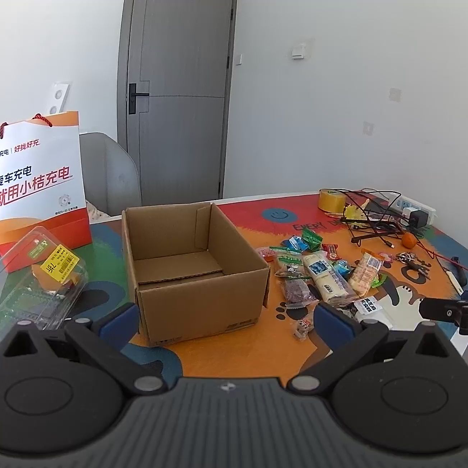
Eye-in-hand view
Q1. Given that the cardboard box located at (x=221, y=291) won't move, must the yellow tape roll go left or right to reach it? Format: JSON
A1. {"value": "left"}

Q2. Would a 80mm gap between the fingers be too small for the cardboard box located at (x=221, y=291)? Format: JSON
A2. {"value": true}

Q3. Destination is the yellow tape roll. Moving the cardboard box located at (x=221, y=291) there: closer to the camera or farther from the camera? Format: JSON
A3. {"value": "farther"}

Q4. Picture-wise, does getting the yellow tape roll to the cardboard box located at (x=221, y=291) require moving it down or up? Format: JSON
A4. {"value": "down"}

